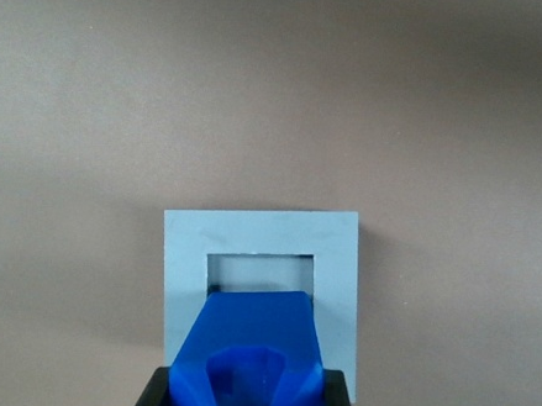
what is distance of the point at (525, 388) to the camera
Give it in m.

I'd say 0.29 metres.

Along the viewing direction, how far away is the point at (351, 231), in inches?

9 inches or so.

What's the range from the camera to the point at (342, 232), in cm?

Looks like 22 centimetres.

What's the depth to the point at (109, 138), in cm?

That's 30 centimetres.

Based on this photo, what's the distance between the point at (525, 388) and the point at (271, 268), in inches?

They're about 7 inches apart.

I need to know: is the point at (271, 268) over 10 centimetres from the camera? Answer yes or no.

Yes.

